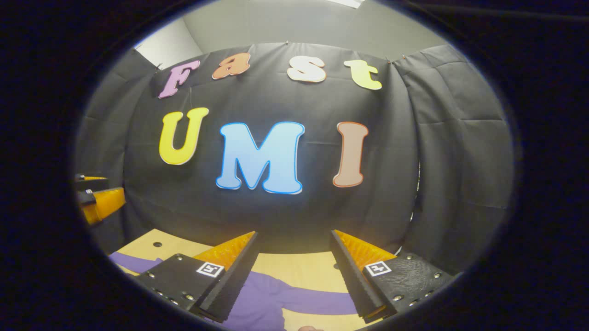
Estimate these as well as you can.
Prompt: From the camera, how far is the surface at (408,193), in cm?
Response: 58.3

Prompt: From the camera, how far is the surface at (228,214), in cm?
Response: 53.2

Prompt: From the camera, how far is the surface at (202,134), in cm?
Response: 53.0

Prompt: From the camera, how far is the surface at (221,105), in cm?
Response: 54.5

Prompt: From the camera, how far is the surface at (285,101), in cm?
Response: 56.2

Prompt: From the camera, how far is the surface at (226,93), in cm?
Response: 55.1

